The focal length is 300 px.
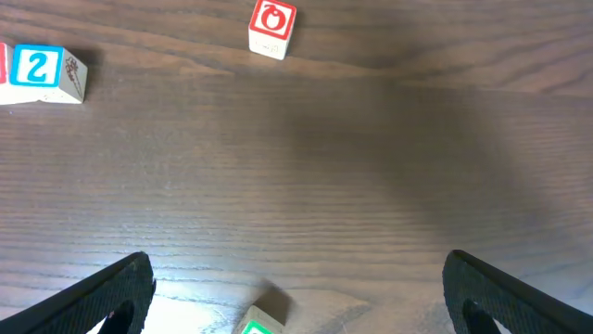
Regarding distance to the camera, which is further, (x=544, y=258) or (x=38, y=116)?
(x=544, y=258)

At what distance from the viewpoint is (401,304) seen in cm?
23.2

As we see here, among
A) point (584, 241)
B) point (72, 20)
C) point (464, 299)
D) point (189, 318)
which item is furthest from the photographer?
point (584, 241)

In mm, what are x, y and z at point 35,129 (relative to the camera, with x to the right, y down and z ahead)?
(-190, -27, 219)

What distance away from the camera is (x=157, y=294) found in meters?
0.213

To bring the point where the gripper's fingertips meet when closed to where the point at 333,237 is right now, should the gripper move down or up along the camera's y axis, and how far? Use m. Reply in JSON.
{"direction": "down", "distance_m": 0.020}

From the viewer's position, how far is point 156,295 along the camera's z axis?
213 mm

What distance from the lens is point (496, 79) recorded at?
0.271 m

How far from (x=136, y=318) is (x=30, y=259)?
0.595 ft

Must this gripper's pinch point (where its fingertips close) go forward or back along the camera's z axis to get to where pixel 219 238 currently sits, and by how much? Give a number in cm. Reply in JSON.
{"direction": "forward", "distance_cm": 12.8}

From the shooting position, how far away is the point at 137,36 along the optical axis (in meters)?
0.238

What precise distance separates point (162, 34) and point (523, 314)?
0.272 m

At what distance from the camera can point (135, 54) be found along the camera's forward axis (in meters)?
0.236

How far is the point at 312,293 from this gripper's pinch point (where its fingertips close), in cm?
14.5

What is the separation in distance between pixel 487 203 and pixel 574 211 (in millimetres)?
82

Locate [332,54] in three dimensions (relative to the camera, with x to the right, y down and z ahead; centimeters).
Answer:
(3.3, -9.5, 25.5)

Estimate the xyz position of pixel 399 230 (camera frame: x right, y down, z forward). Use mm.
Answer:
(85, 52, 240)

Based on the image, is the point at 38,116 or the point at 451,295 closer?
the point at 451,295

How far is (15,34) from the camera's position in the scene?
0.744 ft

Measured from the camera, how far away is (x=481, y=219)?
249mm

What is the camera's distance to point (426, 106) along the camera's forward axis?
0.848 ft

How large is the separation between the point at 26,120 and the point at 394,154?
0.926 ft

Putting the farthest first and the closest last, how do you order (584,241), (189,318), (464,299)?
(584,241)
(189,318)
(464,299)

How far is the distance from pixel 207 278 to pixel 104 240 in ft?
0.256

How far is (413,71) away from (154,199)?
0.237m

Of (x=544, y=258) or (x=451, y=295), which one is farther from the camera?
(x=544, y=258)

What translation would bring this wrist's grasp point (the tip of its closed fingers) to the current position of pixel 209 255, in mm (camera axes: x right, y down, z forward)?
(-61, 31, 126)
